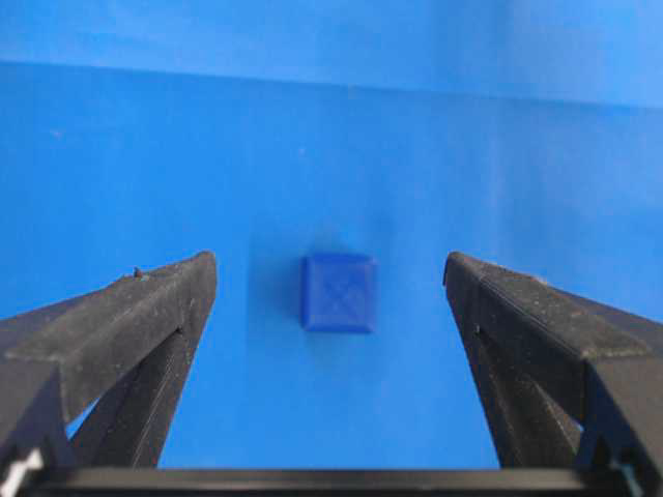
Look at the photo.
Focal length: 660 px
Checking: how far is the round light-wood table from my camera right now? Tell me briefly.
I'd need a view that shows the round light-wood table, and this one doesn't.
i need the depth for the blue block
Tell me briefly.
It's 0.327 m away.
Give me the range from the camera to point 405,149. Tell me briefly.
The camera is 0.371 m from point 405,149.
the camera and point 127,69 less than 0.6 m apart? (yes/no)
Yes.
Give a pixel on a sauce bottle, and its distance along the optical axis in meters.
The camera can't see the sauce bottle from here.
